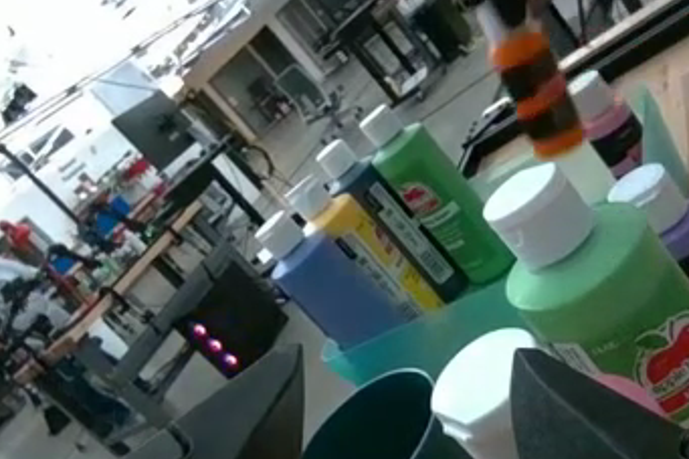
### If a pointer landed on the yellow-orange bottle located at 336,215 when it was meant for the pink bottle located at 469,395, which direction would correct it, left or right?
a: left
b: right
b

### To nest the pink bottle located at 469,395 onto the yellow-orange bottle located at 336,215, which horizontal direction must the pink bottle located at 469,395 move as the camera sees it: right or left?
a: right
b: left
b

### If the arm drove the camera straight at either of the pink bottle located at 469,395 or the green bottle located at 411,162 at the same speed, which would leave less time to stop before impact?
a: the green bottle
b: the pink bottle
b

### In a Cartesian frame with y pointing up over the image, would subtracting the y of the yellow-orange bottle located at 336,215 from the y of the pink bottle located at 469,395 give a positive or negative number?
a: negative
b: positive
a

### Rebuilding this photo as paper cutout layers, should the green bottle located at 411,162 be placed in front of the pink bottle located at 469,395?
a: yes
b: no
b

